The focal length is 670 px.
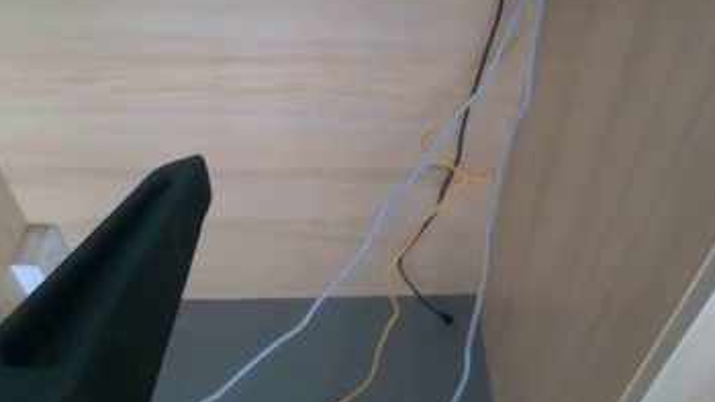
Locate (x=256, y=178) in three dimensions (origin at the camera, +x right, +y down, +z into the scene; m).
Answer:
(-0.143, -0.030, 1.019)

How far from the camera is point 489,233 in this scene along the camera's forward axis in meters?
1.086

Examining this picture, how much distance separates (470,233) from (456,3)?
0.405 metres

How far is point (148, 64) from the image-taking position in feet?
2.917

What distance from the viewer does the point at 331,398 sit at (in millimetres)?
1091

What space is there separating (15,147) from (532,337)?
0.739 m

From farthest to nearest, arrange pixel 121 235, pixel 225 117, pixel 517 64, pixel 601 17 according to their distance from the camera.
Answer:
1. pixel 225 117
2. pixel 517 64
3. pixel 601 17
4. pixel 121 235

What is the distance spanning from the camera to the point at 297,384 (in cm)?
110.8

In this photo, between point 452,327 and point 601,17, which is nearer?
point 601,17

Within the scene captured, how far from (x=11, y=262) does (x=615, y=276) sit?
840 millimetres

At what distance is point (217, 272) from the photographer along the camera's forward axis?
46.16 inches

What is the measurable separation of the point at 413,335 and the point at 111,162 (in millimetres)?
540

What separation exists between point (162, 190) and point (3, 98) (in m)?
0.923

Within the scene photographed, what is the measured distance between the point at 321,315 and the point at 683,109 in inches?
31.90

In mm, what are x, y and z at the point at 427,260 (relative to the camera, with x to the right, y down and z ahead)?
(118, 101, 1139)

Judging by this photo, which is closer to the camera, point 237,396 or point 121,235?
point 121,235

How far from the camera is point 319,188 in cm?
103.3

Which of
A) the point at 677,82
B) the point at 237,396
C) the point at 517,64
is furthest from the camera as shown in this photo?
the point at 237,396

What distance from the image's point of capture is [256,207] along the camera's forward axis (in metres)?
1.062

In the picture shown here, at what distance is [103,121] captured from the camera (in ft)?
3.137

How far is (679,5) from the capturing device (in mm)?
482

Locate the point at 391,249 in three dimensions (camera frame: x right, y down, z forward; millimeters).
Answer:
(57, 82, 1124)

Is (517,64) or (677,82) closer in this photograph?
(677,82)
